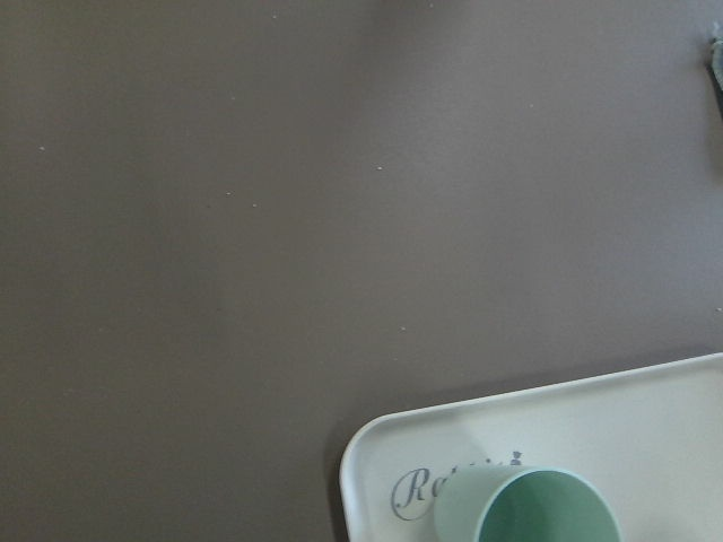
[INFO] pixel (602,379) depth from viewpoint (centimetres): 34
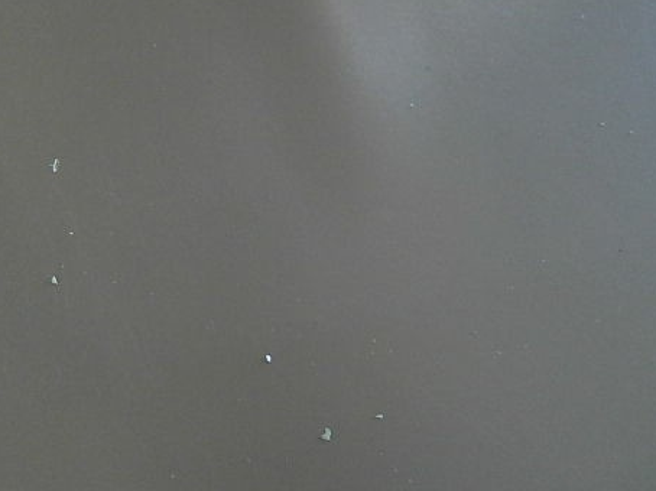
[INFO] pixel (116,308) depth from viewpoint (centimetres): 34
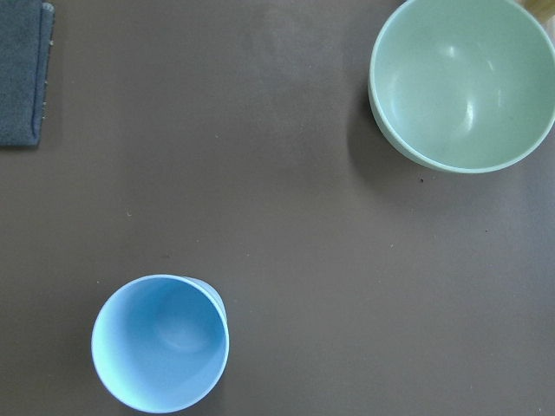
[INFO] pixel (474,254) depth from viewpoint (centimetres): 32
